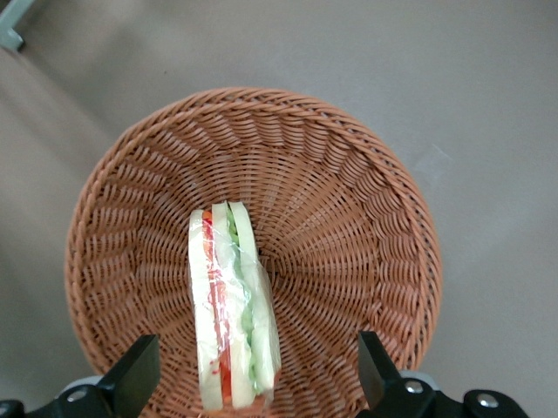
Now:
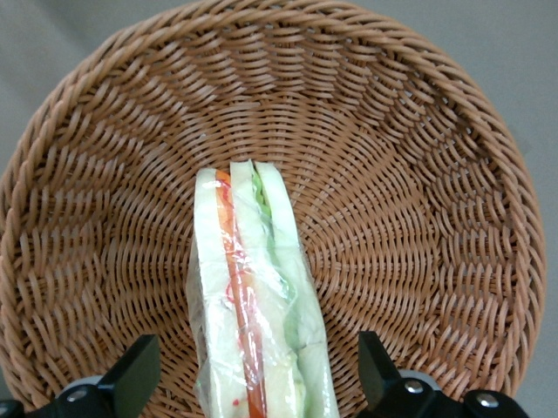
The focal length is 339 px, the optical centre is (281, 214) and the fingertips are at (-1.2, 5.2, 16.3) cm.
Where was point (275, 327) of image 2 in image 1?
[236, 318]
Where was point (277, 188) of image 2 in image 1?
[243, 221]
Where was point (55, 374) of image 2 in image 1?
[116, 354]
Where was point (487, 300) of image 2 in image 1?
[407, 286]
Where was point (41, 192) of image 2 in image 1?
[92, 238]
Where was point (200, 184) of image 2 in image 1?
[192, 223]
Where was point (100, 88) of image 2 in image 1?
[120, 167]
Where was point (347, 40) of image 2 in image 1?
[279, 114]
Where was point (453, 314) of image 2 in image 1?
[388, 297]
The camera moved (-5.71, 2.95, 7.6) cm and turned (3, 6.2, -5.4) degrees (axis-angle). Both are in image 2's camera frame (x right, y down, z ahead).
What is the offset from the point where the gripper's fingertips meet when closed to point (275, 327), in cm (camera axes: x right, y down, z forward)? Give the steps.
Same point in image 1: (236, 318)
Lens distortion: small
With the camera's turn undone = (236, 318) rotated by (-3, -6.2, 5.4) degrees = (186, 334)
Parallax in x = 186 − 275 = -89 px
Pixels from centre = 186 − 281 = -95 px
Depth = (focal length × move right − pixels from centre × move ahead) / parallax = (339 × (-5.71) − (-95) × 7.6) / (-89) = (-1935.69 − (-722)) / (-89) = -1213.69 / (-89) = 13.6 cm
Right of the camera = (x − centre x) × depth / focal length = (275 − 281) × 13.6 / 339 = -0.2 cm
Down from the camera = (y − centre y) × depth / focal length = (327 − 214) × 13.6 / 339 = 4.5 cm
From the fingertips = (right, down, depth) − fingertips = (-0.2, 4.5, 13.6) − (-1.2, 5.2, 16.3) = (1.0, -0.7, -2.7) cm
Between the fingers? maybe
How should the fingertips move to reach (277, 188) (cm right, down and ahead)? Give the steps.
Same point in image 1: (243, 221)
Lens distortion: small
With the camera's turn undone = (243, 221) rotated by (-3, -6.2, 5.4) degrees = (204, 234)
Parallax in x = 204 − 277 = -73 px
Pixels from centre = 204 − 281 = -77 px
Depth = (focal length × move right − pixels from centre × move ahead) / parallax = (339 × (-5.71) − (-77) × 7.6) / (-73) = (-1935.69 − (-585.2)) / (-73) = -1350.49 / (-73) = 18.5 cm
Right of the camera = (x − centre x) × depth / focal length = (277 − 281) × 18.5 / 339 = -0.2 cm
Down from the camera = (y − centre y) × depth / focal length = (188 − 214) × 18.5 / 339 = -1.4 cm
From the fingertips = (right, down, depth) − fingertips = (-0.2, -1.4, 18.5) − (-1.2, 5.2, 16.3) = (1.0, -6.6, 2.2) cm
Between the fingers? no
